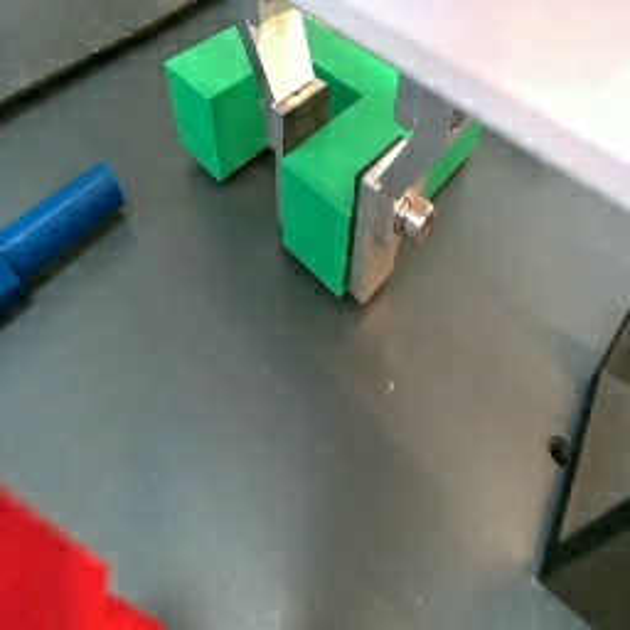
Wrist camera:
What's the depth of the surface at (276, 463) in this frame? 4.5 inches
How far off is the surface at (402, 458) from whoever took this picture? 4.6 inches
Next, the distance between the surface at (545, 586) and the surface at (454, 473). 1.2 inches
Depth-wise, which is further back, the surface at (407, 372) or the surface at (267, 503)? the surface at (407, 372)
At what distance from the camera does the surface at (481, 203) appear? 6.8 inches
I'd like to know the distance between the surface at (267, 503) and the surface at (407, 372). 2.2 inches
